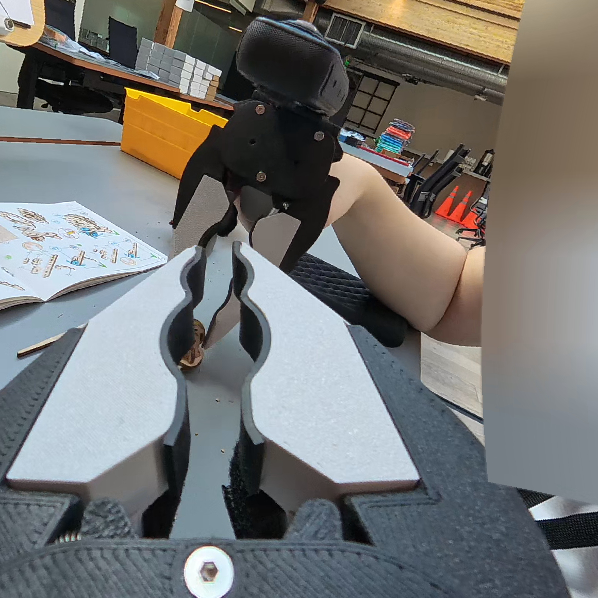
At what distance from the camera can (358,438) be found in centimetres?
7.4

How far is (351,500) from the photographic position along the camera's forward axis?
0.065 metres

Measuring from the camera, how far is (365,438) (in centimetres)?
7.4

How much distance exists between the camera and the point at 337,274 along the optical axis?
0.520 meters

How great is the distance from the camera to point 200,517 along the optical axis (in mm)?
188

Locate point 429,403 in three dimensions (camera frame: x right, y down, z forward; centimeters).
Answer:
(2.3, 1.9, 8.3)

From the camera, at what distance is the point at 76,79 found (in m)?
2.169

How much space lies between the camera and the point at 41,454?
62 mm

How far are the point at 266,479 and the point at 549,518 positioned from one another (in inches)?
10.37

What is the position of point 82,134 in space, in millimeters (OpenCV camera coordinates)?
(-398, -304, 695)

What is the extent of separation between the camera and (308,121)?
258mm

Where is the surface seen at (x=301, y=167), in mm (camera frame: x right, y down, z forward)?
(0, -82, 258)

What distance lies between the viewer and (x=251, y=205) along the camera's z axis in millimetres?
288

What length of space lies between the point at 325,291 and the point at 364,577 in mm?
406
